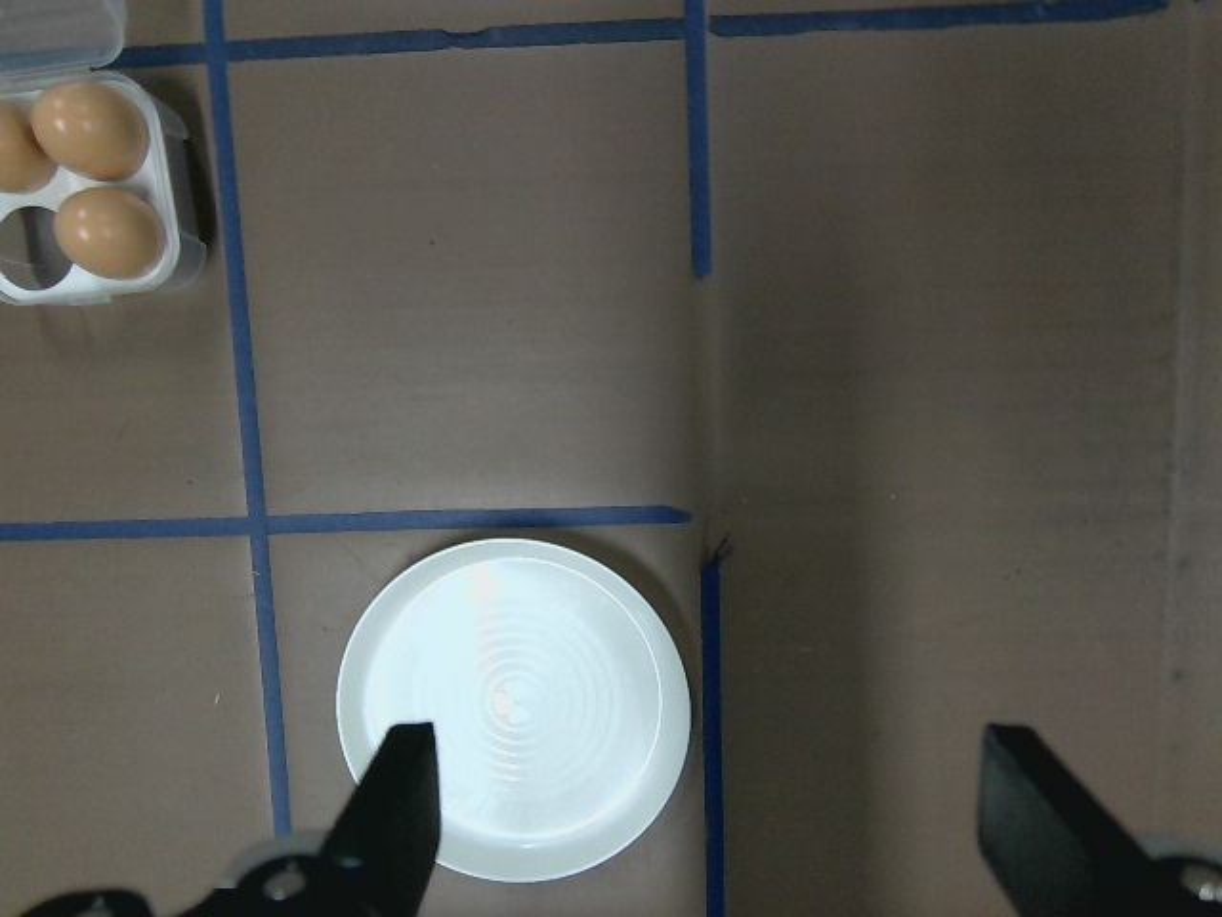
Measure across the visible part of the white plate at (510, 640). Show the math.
Actual span ≈ 18.4 cm
Opposite edges: (392, 581), (642, 831)
Apparent span = √((642 − 392)² + (831 − 581)²) = 354 px
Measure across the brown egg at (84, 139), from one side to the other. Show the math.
Actual span ≈ 4.0 cm
Opposite edges: (70, 169), (110, 89)
Apparent span = √((110 − 70)² + (169 − 89)²) = 89 px
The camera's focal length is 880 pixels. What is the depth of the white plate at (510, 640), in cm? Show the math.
Distance from the camera = focal length × actual span / apparent span = 880 × 18.4 / 354 = 45.7 cm
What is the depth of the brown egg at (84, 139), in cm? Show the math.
Distance from the camera = focal length × actual span / apparent span = 880 × 4.0 / 89 = 39.6 cm
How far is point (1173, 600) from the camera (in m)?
0.448
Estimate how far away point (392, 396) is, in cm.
45.4
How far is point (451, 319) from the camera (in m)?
0.448
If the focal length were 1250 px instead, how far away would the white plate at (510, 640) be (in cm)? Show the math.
Distance from the camera = focal length × actual span / apparent span = 1250 × 18.4 / 354 = 65.0 cm
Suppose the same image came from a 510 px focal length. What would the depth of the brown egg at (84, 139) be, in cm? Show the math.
Distance from the camera = focal length × actual span / apparent span = 510 × 4.0 / 89 = 22.9 cm
